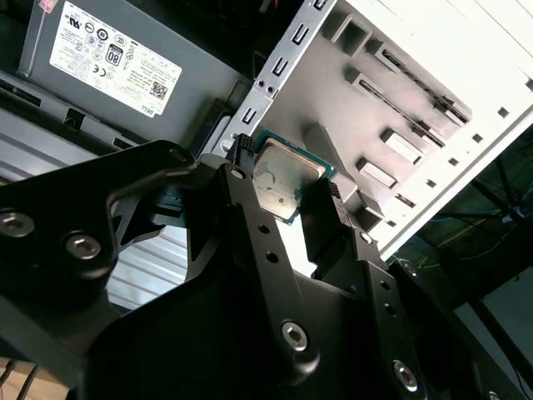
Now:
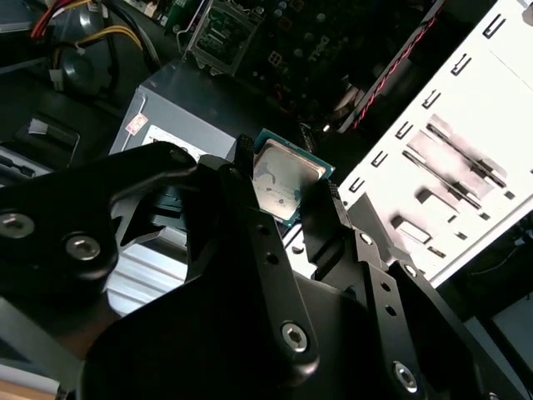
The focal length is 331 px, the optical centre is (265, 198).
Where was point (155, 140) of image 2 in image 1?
[70, 17]
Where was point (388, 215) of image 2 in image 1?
[352, 157]
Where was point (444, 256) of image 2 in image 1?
[413, 205]
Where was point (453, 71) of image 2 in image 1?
out of view
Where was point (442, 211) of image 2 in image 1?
[407, 152]
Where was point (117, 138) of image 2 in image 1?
[32, 16]
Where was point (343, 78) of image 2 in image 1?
out of view
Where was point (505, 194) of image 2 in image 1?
[473, 137]
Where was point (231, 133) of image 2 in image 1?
[152, 15]
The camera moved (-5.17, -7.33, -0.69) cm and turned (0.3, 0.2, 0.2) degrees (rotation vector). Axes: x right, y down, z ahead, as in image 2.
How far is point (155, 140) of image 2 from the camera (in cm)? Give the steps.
In image 1: (70, 17)
Lens distortion: small
Without the rotation = (70, 17) rotated by (-0.3, -0.2, -0.2) degrees = (68, 20)
Parallax in y = 20 - 140 = -120 px
Pixels from centre = 20 - 198 = -178 px
Depth = (focal length * move down - pixels from centre * move ahead) / parallax = (331 * (-7.33) - (-178) * (-0.69)) / (-120) = (-2426.23 - 122.82) / (-120) = -2549.05 / (-120) = 21.2 cm
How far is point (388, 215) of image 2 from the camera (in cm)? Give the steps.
In image 1: (352, 157)
Lens distortion: small
Without the rotation = (352, 157) rotated by (-0.3, -0.2, -0.2) degrees = (351, 158)
Parallax in y = 158 - 215 = -57 px
Pixels from centre = 158 - 198 = -40 px
Depth = (focal length * move down - pixels from centre * move ahead) / parallax = (331 * (-7.33) - (-40) * (-0.69)) / (-57) = (-2426.23 - 27.6) / (-57) = -2453.83 / (-57) = 43.0 cm
